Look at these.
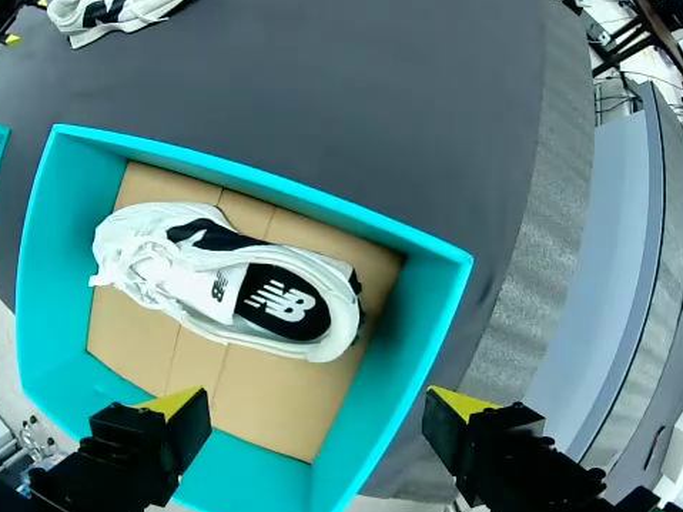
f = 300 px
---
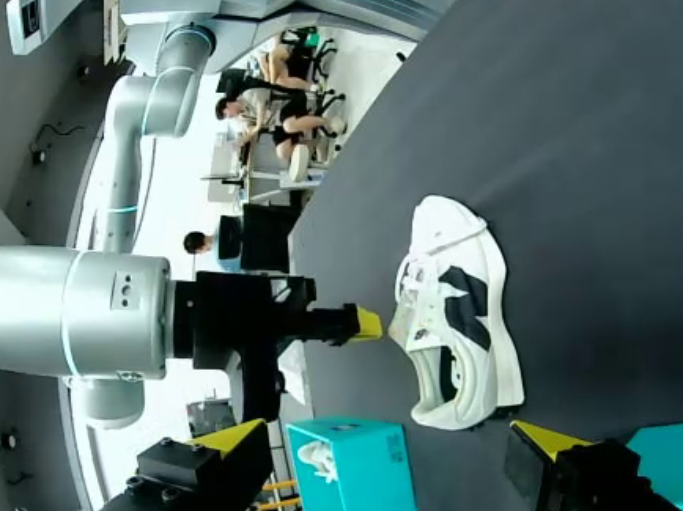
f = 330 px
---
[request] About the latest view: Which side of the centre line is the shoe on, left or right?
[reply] right
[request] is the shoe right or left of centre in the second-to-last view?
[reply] left
